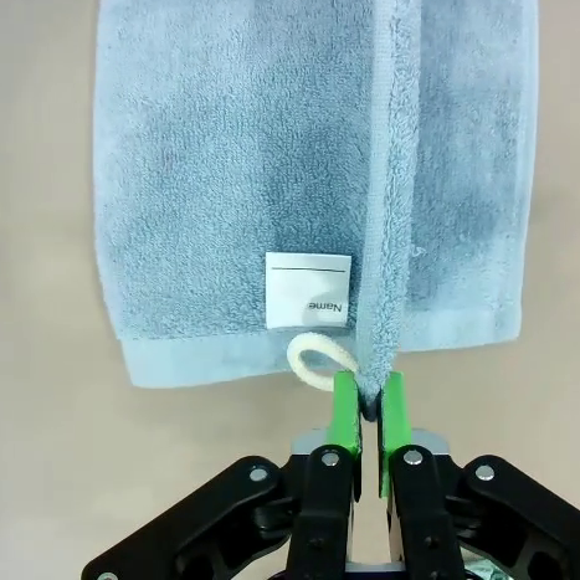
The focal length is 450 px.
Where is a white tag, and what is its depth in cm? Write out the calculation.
Pixel: (308, 288)
Edge pixels: (266, 291), (349, 291)
Size in the image = 349 − 266 = 83 px
True size ≈ 3.4 cm
Distance from the camera = focal length × true size ÷ size in the image = 450 × 3.4 ÷ 83 = 18.4 cm
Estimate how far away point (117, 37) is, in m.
0.145
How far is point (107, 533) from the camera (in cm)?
23.0
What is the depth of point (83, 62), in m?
0.147
